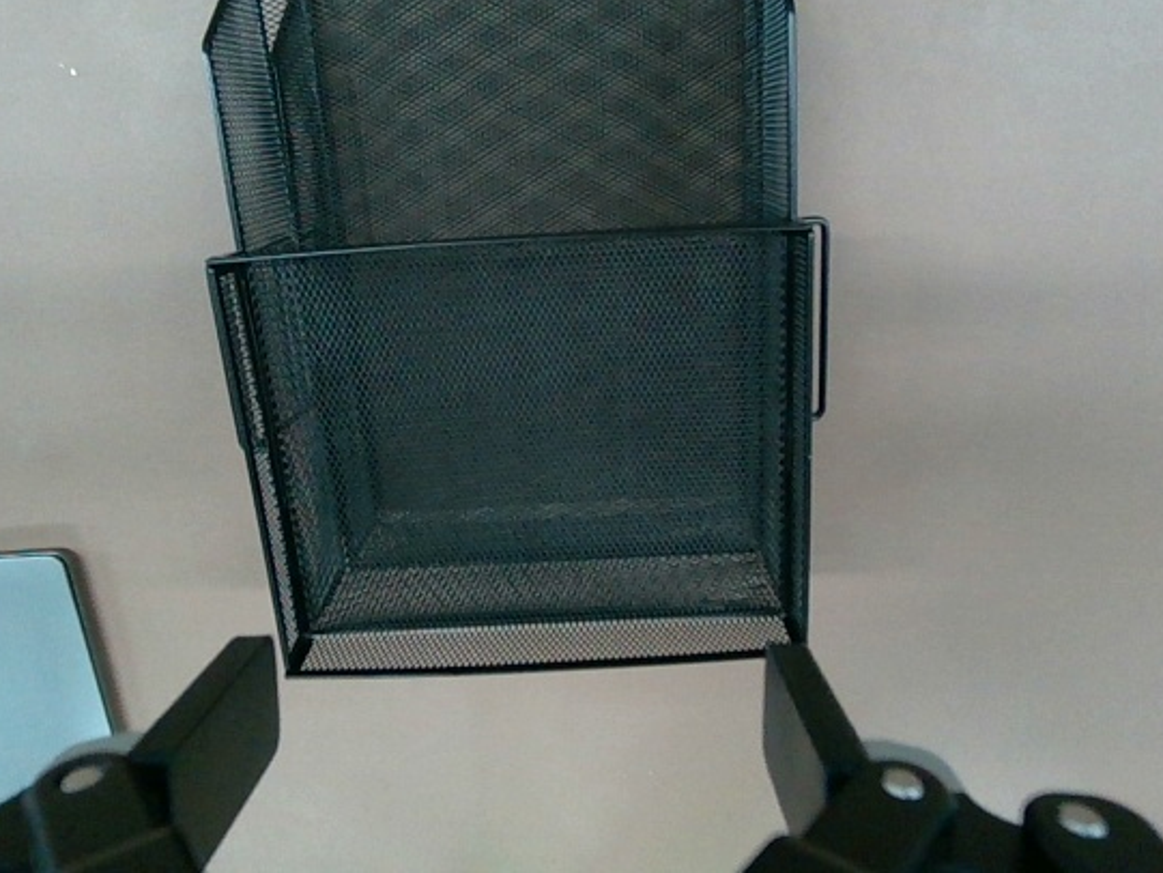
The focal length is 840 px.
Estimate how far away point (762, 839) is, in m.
0.602
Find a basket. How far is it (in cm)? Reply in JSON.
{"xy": [527, 448], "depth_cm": 51.5}
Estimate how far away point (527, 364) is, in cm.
49.9
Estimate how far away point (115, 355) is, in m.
0.508
